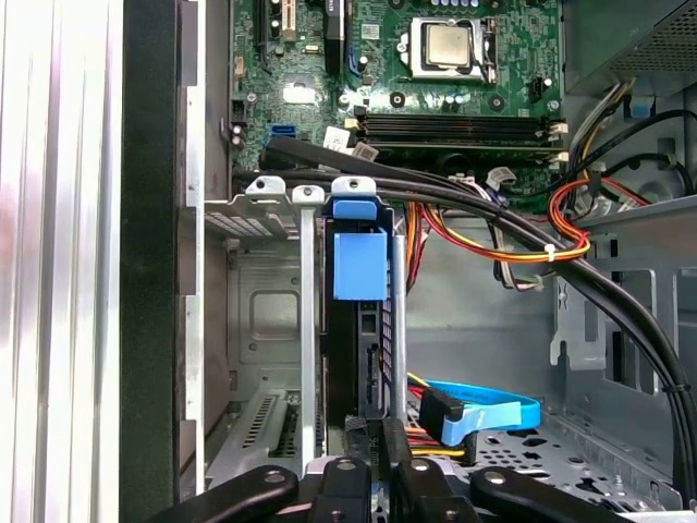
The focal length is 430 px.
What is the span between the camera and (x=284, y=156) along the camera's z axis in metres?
0.254

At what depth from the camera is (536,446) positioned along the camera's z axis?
10.07 inches

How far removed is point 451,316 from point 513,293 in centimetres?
5.3

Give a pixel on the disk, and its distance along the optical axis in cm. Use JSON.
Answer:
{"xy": [359, 328], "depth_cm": 17.2}

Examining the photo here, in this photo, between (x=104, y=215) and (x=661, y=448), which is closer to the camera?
(x=661, y=448)

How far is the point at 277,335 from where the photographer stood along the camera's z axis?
1.044 ft

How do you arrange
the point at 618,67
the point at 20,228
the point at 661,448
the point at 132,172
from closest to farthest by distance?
the point at 132,172 < the point at 661,448 < the point at 618,67 < the point at 20,228

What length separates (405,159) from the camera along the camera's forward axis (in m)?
0.296

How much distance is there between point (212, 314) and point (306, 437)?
126 mm

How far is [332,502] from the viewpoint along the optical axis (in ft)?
0.302

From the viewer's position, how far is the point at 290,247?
1.050 ft

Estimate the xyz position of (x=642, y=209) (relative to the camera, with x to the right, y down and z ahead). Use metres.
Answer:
(0.163, -0.032, 0.237)

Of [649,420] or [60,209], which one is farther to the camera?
[60,209]

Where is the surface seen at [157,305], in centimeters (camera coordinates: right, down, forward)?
(-6.6, 1.3, 14.7)

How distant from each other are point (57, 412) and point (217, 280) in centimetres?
16.2

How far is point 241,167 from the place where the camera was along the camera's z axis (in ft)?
0.982

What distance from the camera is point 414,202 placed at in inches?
9.77

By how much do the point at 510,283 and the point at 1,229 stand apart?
0.364 m
